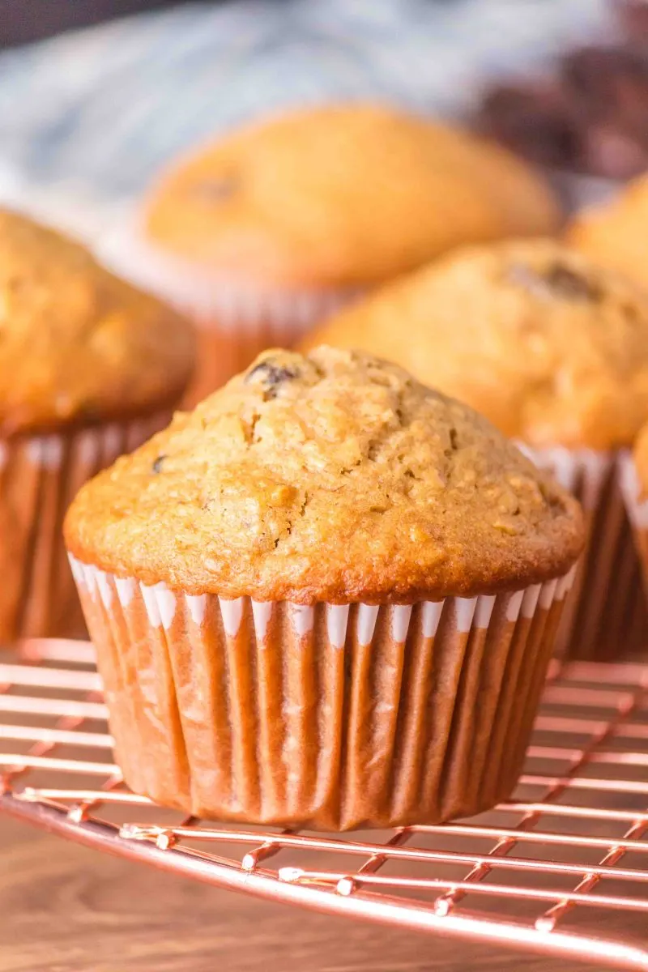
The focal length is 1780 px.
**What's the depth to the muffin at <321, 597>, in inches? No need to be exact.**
Around 9 in

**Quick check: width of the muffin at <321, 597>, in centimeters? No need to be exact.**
Around 7 cm

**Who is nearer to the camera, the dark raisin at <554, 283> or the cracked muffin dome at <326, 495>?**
The cracked muffin dome

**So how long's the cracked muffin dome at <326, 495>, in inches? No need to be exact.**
Around 3 in

